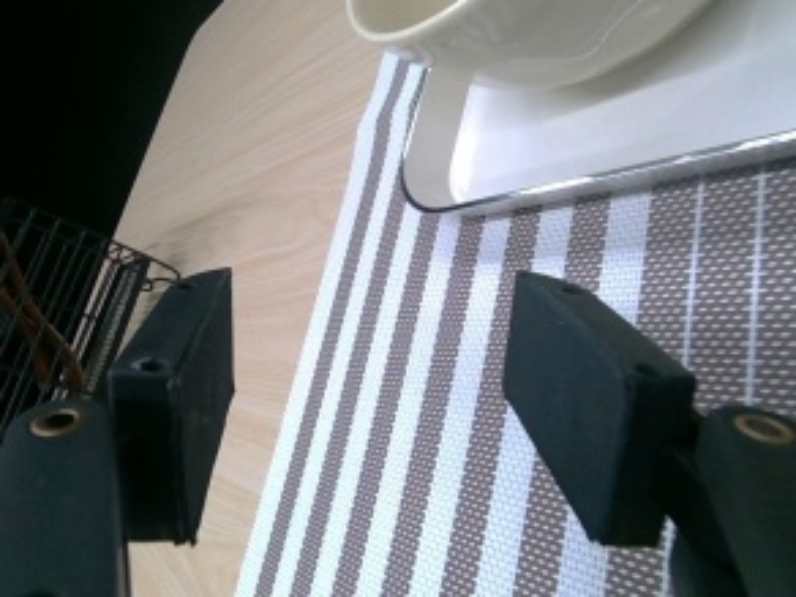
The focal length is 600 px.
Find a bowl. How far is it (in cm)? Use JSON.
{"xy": [524, 14], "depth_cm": 13.4}
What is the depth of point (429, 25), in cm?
14.2
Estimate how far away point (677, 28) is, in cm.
15.1
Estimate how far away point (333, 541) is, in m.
0.204
